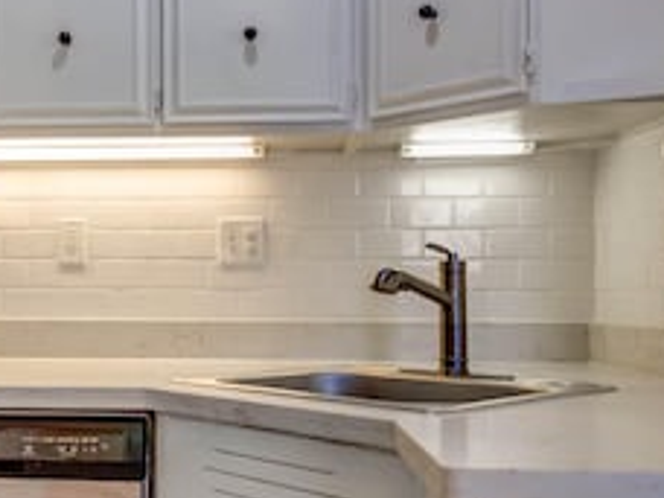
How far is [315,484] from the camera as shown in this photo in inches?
58.3

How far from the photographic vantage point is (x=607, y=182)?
92.1 inches

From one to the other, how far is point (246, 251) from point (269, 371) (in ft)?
1.13

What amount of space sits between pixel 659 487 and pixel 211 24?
1.31 m

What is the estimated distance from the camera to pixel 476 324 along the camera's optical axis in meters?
2.35

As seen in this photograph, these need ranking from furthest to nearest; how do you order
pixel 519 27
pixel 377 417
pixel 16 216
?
pixel 16 216 → pixel 519 27 → pixel 377 417

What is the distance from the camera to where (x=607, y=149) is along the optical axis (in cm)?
236

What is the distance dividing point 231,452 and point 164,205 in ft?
2.83

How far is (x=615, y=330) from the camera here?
2.25m

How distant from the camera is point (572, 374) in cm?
212

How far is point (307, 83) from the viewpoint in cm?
200

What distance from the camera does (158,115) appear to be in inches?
78.2

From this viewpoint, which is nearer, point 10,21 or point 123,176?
point 10,21

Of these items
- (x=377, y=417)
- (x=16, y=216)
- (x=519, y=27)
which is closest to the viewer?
(x=377, y=417)

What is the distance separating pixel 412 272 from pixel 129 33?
2.80 feet

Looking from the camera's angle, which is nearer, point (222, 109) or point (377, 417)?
point (377, 417)

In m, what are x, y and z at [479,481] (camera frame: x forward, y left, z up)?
(0.99, -0.14, -0.23)

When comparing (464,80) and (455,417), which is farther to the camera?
(464,80)

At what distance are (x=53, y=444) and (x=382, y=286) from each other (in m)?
0.70

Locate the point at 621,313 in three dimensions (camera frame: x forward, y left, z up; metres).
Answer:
(2.24, -0.60, -0.14)

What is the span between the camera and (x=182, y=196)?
7.56ft

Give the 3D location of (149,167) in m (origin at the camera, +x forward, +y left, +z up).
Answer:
(2.30, 0.44, 0.19)

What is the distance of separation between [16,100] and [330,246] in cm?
81
